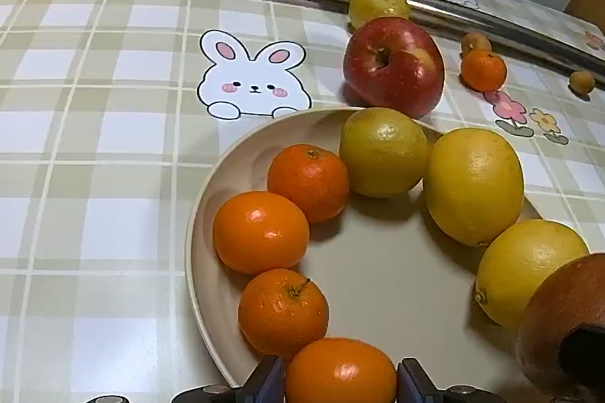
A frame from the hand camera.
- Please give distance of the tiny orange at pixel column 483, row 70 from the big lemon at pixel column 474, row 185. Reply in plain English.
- I get 6.5 inches.
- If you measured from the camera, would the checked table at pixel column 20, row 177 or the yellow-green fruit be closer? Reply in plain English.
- The checked table is nearer.
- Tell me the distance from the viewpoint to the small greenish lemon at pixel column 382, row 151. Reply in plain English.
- 8.6 inches.
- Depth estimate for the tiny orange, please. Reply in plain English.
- Looks like 13.3 inches.
